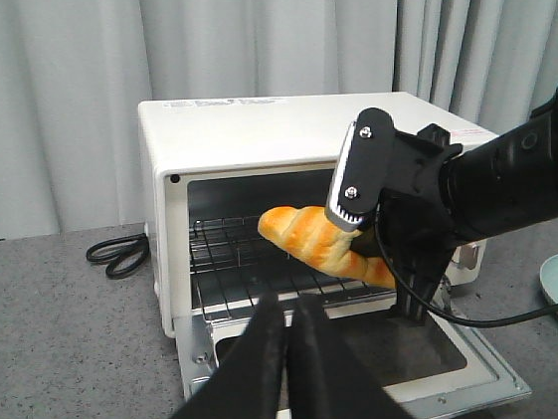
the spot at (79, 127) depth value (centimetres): 63
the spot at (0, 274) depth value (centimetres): 60
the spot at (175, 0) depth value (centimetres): 62
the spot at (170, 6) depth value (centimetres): 62
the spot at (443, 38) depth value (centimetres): 76
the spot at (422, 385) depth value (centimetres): 43
